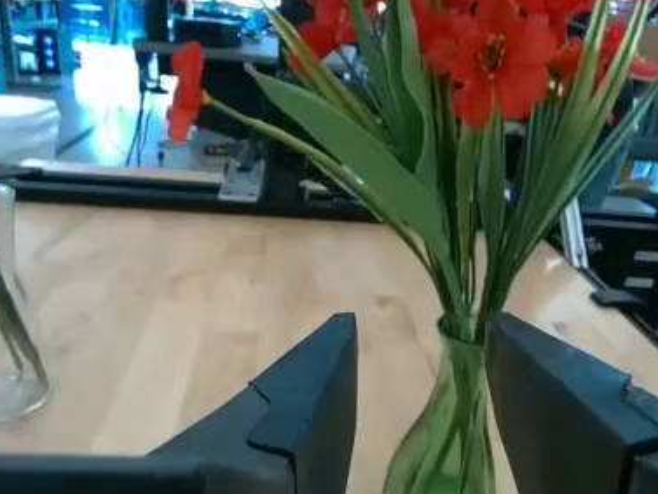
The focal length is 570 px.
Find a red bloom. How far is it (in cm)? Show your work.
Pixel: (505, 46)
Edge pixels: (456, 56), (544, 69)
Apparent span = √((544 - 456)² + (69 - 56)²) = 89 px
Actual span ≈ 2.8 cm
Depth = focal length · actual span / apparent span = 570 · 2.8 / 89 = 17.9 cm
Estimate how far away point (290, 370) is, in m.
0.079
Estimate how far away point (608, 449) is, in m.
0.064
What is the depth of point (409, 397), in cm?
43.0
